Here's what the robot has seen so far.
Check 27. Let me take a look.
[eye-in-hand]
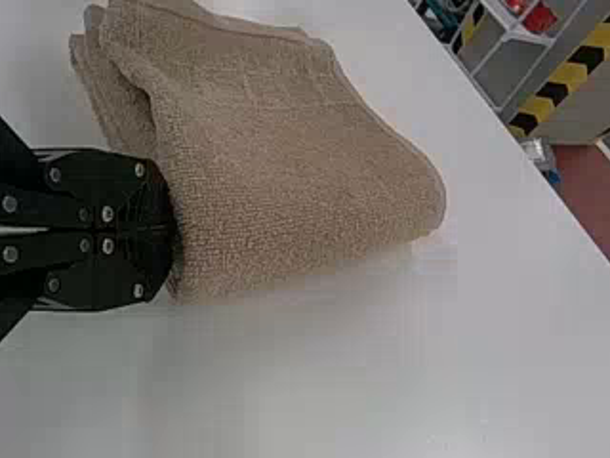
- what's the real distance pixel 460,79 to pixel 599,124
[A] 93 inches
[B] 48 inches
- [A] 93 inches
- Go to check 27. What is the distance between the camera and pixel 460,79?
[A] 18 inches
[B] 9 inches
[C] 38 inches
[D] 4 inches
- [A] 18 inches
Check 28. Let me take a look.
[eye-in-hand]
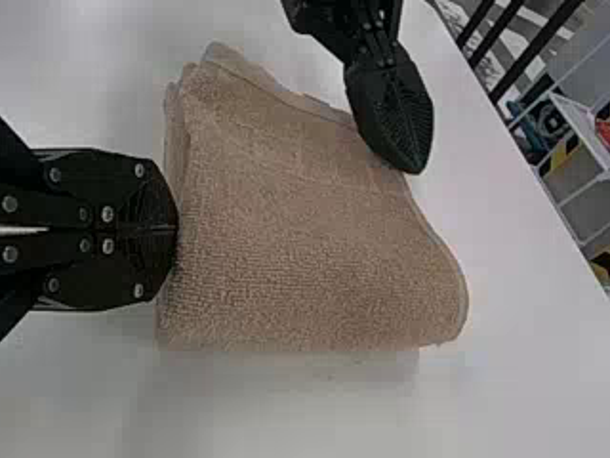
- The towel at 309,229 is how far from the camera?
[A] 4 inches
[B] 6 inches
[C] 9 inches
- [C] 9 inches
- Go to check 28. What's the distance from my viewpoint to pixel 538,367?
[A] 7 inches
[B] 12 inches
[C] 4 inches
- [B] 12 inches
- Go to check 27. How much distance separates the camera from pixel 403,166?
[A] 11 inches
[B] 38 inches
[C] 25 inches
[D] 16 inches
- [A] 11 inches
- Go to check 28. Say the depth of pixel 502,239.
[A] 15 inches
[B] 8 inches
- [A] 15 inches
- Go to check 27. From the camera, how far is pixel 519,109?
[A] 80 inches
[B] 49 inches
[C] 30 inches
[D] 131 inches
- [A] 80 inches
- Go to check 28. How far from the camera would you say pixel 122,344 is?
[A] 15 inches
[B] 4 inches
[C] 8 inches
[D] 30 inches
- [C] 8 inches
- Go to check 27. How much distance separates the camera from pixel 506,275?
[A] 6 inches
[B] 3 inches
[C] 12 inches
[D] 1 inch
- [C] 12 inches
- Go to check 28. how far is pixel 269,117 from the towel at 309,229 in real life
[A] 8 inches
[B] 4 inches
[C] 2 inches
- [B] 4 inches
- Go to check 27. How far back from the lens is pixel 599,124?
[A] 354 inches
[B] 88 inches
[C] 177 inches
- [B] 88 inches
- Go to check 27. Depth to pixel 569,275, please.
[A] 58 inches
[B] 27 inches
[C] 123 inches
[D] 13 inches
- [D] 13 inches
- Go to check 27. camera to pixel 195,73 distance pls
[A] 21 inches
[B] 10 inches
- [B] 10 inches
